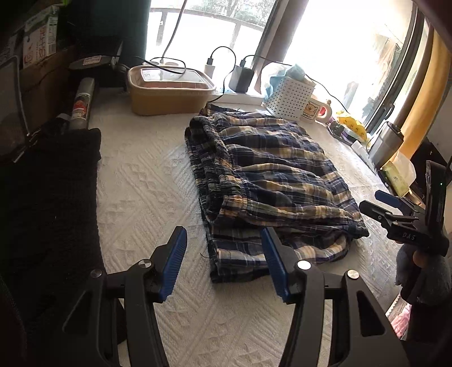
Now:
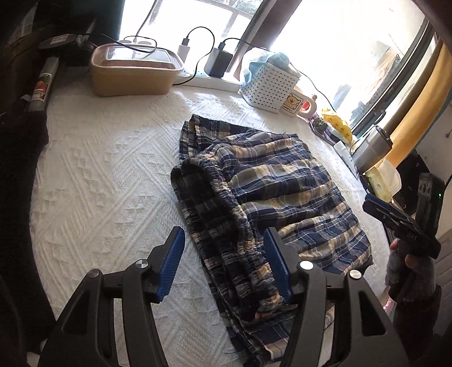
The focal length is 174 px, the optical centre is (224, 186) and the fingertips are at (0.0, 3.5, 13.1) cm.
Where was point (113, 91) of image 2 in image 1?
[152, 110]
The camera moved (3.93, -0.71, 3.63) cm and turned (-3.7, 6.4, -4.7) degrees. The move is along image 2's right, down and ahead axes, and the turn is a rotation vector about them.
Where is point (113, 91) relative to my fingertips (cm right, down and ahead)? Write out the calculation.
Same point in image 1: (152, 110)
Lens distortion: too large to triangulate
Depth: about 20.4 cm
Right of the camera: about -17.7 cm
Down from the camera: about -15.3 cm
From the fingertips = (right, down, depth) - fingertips = (-17.7, -15.3, 20.4) - (0.0, 3.5, 13.1) = (-17.7, -18.8, 7.3) cm
Between the fingers? no
